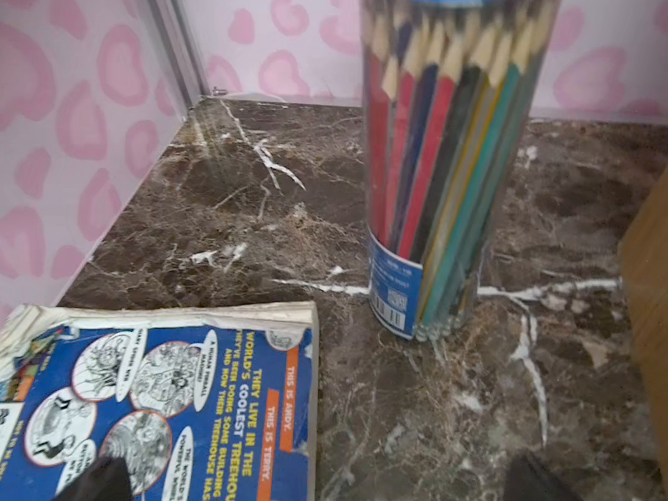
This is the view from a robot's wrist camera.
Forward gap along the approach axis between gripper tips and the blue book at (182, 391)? approx. 10.8 centimeters
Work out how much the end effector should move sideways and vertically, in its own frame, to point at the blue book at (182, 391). 7.1 centimeters to the left and 8.5 centimeters down
